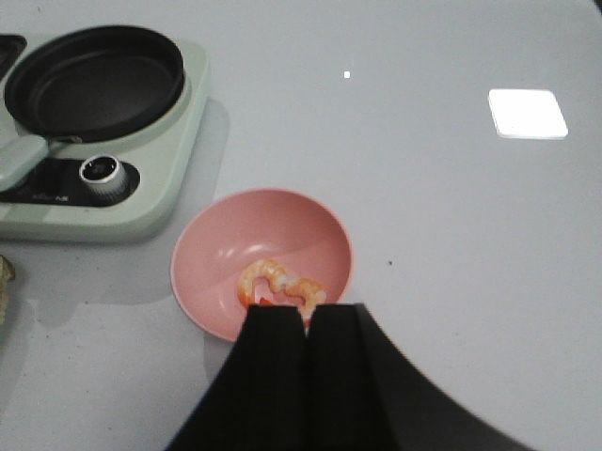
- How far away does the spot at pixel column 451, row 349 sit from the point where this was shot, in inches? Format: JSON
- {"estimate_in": 14.0}
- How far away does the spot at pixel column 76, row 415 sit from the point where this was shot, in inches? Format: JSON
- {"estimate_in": 13.2}
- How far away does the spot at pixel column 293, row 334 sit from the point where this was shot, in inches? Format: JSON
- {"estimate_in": 3.8}
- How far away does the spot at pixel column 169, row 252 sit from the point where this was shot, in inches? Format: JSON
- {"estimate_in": 16.4}
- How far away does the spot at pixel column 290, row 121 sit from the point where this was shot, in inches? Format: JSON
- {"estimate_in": 20.2}
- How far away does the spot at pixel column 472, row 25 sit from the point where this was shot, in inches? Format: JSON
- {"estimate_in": 24.4}
